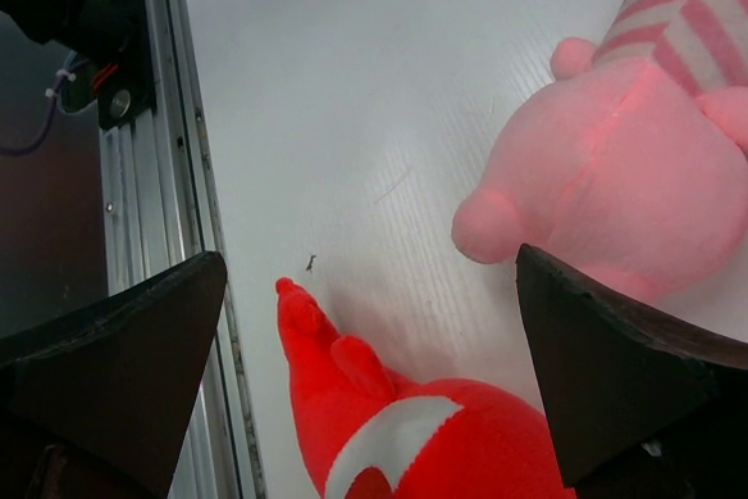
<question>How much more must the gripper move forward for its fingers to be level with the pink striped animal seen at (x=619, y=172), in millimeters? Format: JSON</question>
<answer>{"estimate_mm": 59}</answer>
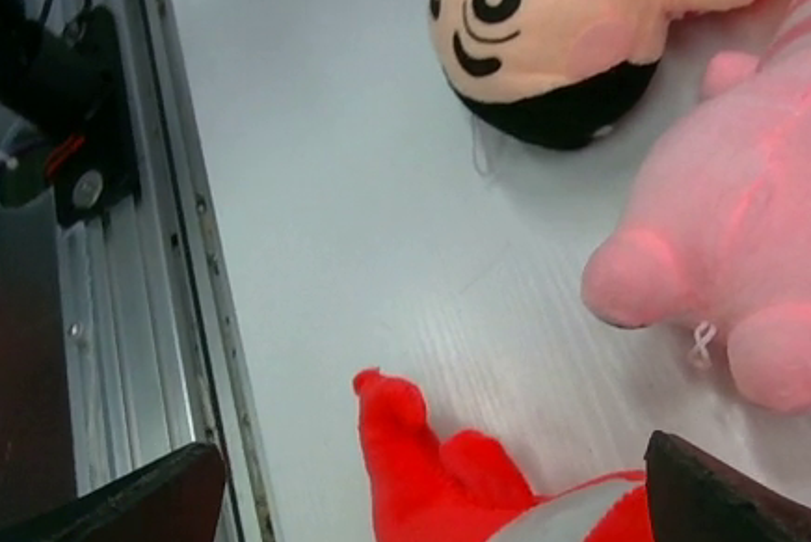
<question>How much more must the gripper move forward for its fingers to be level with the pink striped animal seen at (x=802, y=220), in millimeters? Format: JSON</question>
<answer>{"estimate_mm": 97}</answer>
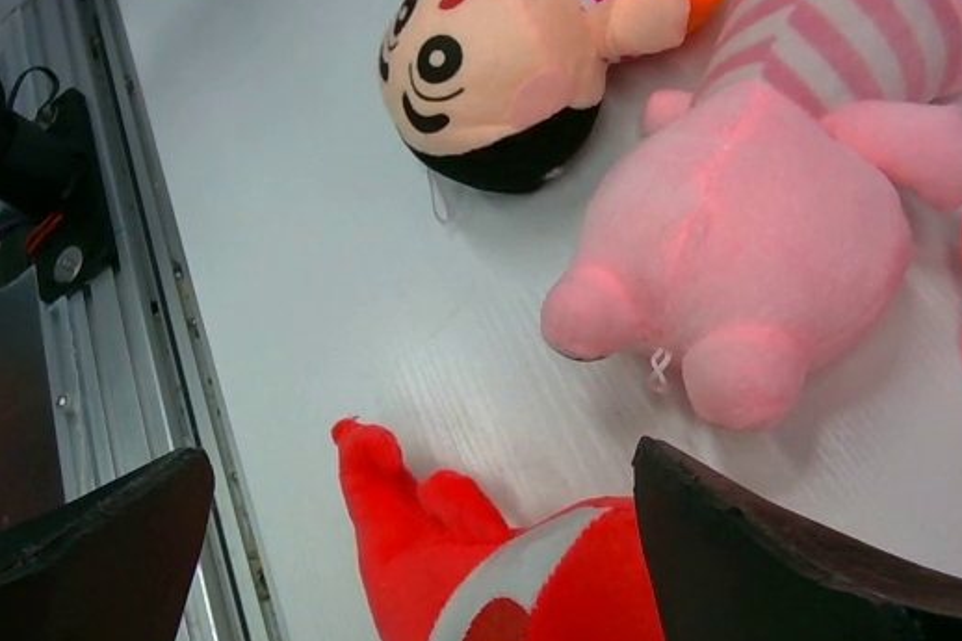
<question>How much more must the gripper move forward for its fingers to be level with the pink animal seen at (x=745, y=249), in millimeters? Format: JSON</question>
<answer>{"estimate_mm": 100}</answer>
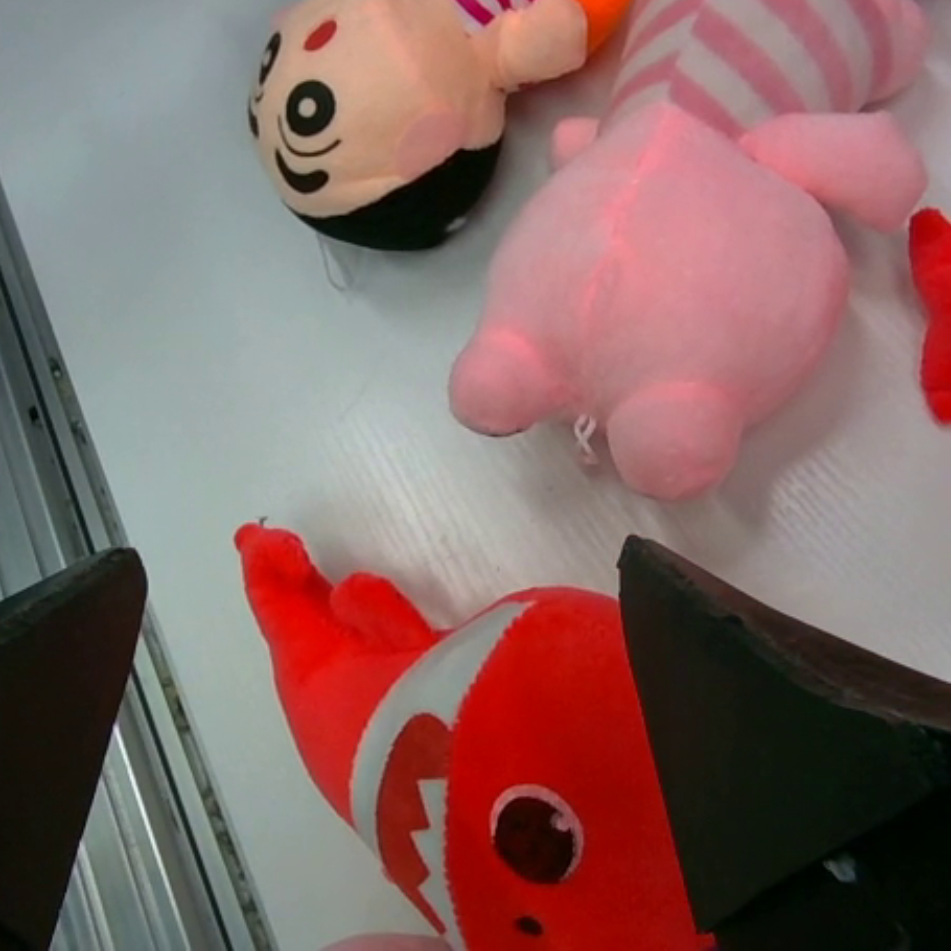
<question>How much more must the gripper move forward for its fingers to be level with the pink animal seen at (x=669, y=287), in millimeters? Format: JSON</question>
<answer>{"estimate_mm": 108}</answer>
